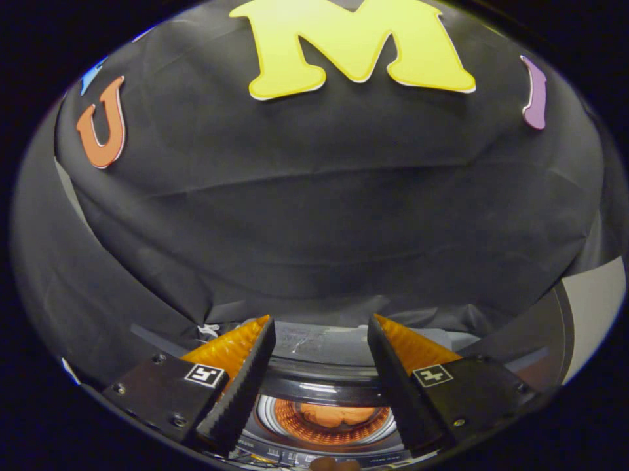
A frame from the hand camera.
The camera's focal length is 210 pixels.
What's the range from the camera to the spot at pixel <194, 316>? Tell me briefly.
About 88.0 cm.
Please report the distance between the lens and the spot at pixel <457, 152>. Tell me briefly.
Maybe 30.1 cm.
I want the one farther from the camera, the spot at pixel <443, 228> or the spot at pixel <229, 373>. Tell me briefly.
That's the spot at pixel <443, 228>.
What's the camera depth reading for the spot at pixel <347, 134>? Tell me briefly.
Somewhere near 31.0 cm.
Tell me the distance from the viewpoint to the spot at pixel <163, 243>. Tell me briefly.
That's 57.9 cm.
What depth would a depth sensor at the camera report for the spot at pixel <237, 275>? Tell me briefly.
The depth is 67.3 cm.
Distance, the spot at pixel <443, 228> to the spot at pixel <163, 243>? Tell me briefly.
Straight line: 83.9 cm.
